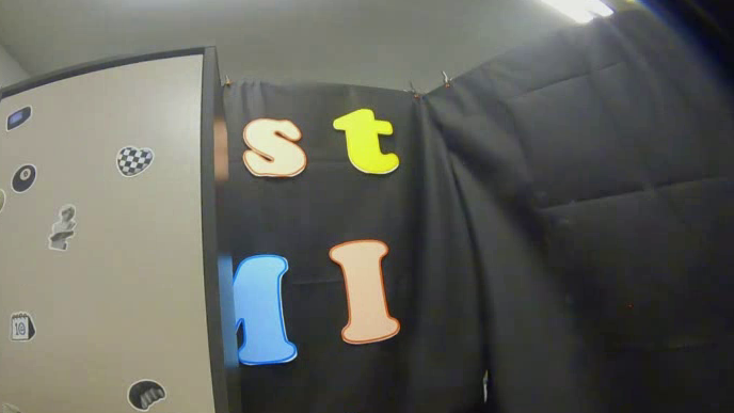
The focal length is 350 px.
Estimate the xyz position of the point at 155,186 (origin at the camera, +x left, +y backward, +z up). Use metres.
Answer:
(0.229, -0.326, 0.036)

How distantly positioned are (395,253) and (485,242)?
24.1 centimetres

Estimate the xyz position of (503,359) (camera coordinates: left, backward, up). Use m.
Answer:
(-0.360, -0.711, -0.379)

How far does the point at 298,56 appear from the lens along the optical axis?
3.952ft

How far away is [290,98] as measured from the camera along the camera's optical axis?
2.910 feet

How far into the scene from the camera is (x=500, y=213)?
0.850 metres

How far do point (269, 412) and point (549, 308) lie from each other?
0.713 metres

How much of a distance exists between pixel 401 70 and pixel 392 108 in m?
0.404

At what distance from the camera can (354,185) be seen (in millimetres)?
871

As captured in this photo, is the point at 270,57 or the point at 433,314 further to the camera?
the point at 270,57

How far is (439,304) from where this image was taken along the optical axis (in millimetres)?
818

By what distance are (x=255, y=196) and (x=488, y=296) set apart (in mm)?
625

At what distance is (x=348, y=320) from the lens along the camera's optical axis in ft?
2.488

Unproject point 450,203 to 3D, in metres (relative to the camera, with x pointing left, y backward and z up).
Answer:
(-0.229, -0.912, 0.018)

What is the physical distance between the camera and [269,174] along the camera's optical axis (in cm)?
78.8

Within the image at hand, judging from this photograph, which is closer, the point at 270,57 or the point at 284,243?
the point at 284,243

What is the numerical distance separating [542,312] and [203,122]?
79.3 cm

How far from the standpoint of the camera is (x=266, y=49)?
3.875ft

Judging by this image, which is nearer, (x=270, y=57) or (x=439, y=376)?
(x=439, y=376)

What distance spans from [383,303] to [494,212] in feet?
1.297

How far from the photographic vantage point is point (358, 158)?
2.934ft
